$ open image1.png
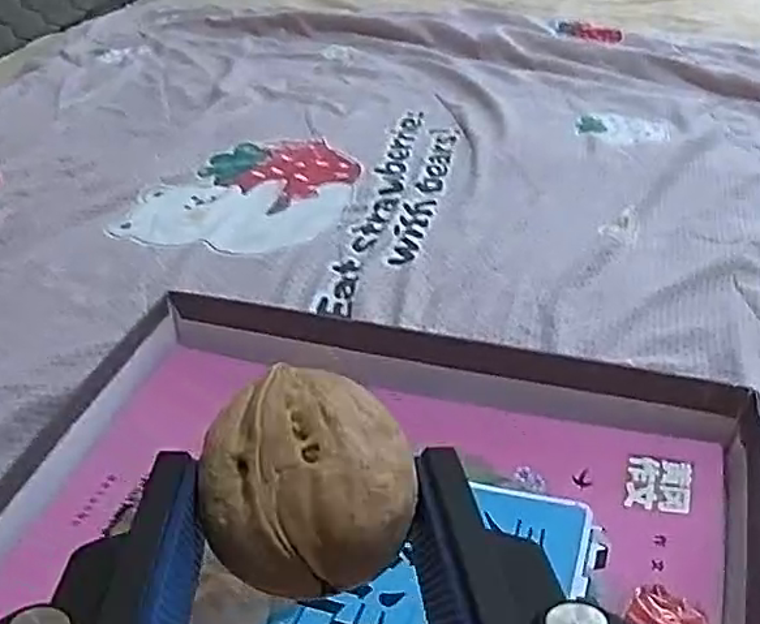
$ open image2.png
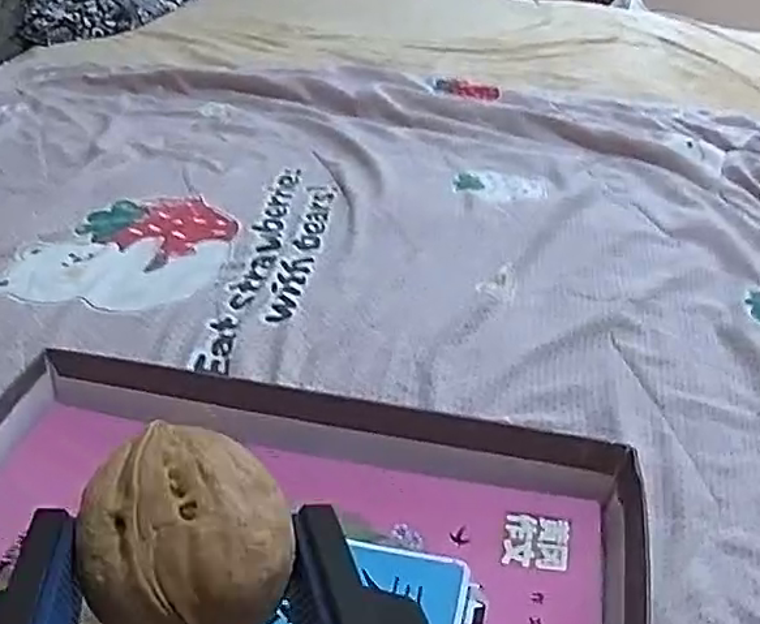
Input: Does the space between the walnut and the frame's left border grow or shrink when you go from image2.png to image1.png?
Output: grow
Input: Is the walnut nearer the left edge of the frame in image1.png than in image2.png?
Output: no
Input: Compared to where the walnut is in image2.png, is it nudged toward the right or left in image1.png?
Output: right
